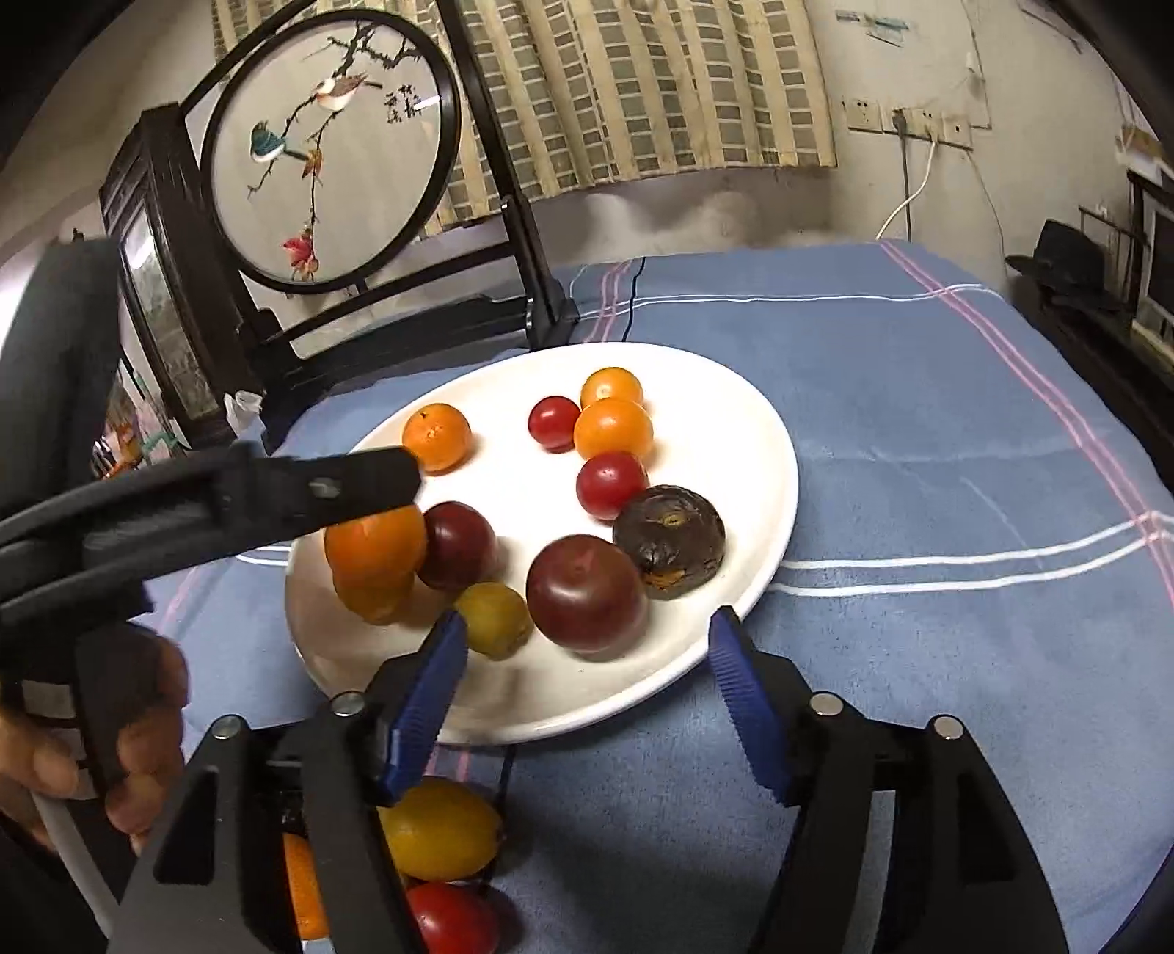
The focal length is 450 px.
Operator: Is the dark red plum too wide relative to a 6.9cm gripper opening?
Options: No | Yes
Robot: No
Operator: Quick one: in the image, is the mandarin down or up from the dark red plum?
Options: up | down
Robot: up
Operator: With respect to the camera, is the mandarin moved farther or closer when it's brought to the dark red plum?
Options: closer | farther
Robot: closer
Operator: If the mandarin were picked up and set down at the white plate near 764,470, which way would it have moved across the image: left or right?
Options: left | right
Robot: right
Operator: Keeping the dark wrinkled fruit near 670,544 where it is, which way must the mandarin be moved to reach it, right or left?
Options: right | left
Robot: right
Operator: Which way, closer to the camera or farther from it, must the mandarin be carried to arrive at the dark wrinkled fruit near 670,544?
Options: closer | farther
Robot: closer
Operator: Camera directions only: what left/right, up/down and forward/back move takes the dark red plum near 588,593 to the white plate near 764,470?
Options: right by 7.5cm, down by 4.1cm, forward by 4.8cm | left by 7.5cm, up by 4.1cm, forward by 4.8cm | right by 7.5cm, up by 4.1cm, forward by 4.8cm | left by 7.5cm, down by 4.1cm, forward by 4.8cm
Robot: right by 7.5cm, up by 4.1cm, forward by 4.8cm
